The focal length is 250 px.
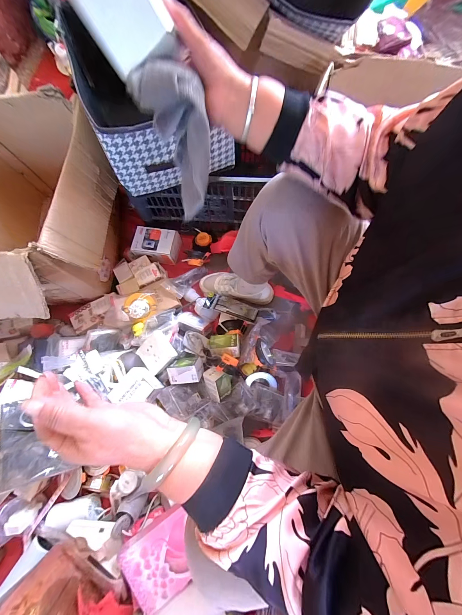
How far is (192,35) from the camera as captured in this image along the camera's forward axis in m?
0.289

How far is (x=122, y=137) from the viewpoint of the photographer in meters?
0.482

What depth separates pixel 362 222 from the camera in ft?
1.289

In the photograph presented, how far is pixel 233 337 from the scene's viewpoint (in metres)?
0.707

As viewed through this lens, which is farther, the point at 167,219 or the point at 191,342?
the point at 167,219

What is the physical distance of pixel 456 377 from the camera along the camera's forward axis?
6.44 inches

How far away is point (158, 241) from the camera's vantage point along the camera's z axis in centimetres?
84.5

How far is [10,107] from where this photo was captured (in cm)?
69.4

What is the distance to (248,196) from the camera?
2.370ft

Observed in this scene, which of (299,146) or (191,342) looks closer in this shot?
(299,146)

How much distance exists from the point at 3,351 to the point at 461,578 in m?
0.973

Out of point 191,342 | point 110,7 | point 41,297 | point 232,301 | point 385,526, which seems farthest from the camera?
point 232,301

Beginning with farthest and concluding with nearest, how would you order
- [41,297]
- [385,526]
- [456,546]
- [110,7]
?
[41,297] > [110,7] > [385,526] > [456,546]

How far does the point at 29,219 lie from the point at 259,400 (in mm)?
1084

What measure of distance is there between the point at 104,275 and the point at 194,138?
617mm

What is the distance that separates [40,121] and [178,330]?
0.760 metres

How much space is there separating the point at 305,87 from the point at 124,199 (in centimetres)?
69.3

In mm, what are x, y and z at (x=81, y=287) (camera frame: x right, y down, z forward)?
(-437, -60, 720)

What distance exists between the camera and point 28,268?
1.706 ft

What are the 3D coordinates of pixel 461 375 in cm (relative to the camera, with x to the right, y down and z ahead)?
(14.9, 4.4, 16.0)

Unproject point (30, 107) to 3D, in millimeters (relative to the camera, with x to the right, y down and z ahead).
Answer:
(-569, -569, 700)

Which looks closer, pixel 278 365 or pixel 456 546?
pixel 456 546

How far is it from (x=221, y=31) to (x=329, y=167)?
626mm
